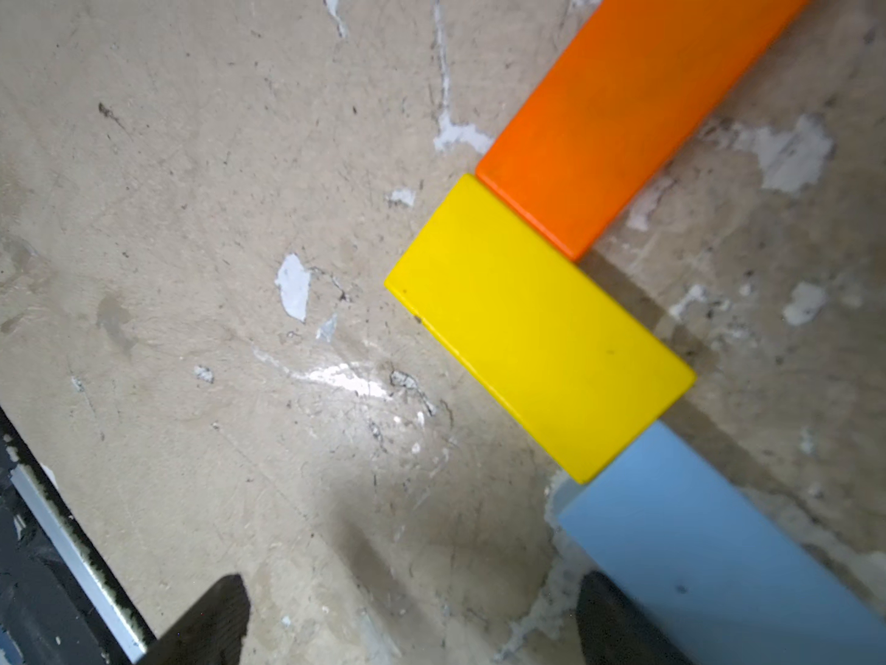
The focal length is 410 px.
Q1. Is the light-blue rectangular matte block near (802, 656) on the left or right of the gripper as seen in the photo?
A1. right

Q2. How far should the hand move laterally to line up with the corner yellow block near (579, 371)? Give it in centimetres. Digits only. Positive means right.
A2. 3

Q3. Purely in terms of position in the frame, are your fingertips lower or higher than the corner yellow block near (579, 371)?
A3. lower

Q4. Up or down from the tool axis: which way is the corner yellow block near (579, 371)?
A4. up

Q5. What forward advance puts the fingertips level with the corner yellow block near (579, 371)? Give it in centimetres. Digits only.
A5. 1

